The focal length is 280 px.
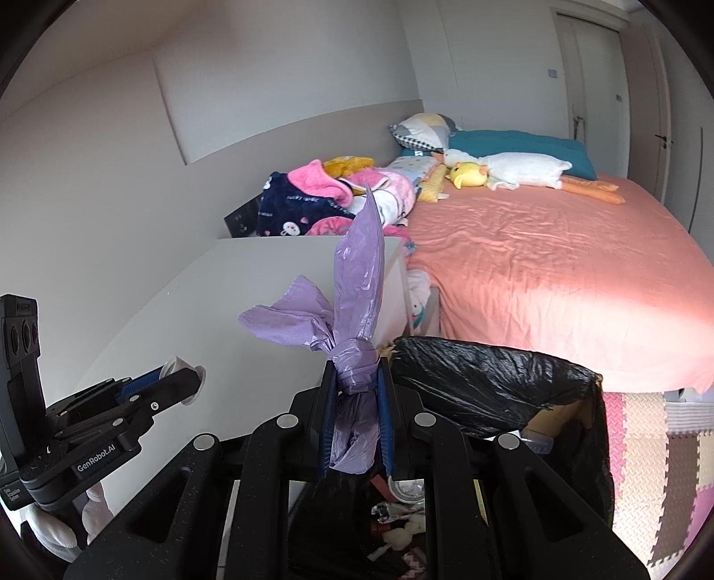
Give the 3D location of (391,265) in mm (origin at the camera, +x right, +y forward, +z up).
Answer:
(50, 399, 51)

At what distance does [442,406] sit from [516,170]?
1322mm

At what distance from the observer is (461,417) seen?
1.372 ft

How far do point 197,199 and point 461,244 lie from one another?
2.664 feet

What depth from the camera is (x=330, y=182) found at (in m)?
0.627

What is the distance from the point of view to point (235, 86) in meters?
0.556

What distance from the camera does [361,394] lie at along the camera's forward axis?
0.113 metres

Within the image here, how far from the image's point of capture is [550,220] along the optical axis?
35.09 inches

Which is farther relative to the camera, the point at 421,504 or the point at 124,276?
the point at 124,276

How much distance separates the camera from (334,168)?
76.8cm

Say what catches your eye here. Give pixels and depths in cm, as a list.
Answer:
- black liner (491, 370): 33.6 cm
- knotted purple bag (353, 321): 12.4 cm

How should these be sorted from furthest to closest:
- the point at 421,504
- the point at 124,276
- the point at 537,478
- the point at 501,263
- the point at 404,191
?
1. the point at 404,191
2. the point at 501,263
3. the point at 124,276
4. the point at 421,504
5. the point at 537,478

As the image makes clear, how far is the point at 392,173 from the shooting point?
0.976 meters

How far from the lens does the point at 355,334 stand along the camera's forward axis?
0.121 metres

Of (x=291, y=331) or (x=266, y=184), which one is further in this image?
(x=266, y=184)

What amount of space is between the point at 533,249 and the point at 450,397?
2.216ft

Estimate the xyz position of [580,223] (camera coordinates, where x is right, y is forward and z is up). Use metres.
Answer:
(0.932, 0.830, 0.323)

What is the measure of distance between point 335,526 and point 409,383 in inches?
9.96
